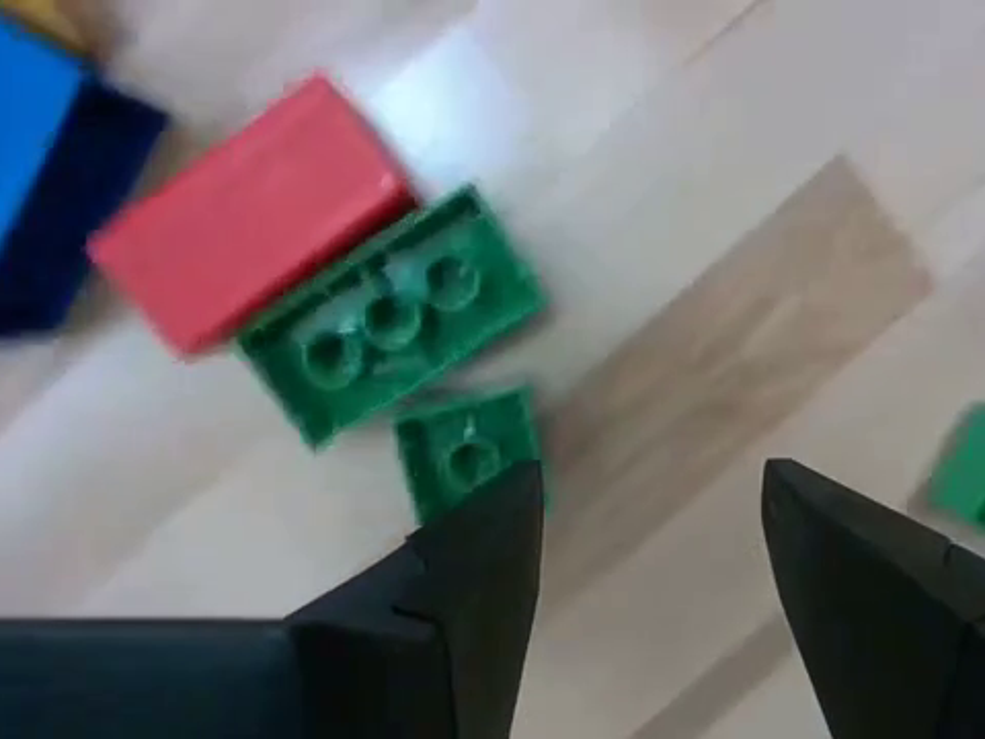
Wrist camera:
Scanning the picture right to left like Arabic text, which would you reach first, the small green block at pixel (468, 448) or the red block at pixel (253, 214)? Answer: The small green block.
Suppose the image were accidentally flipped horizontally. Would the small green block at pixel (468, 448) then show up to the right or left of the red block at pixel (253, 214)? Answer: Left.
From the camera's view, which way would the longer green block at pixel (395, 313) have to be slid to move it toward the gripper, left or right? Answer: Right.
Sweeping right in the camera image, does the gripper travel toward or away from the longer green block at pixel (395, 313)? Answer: Away from.
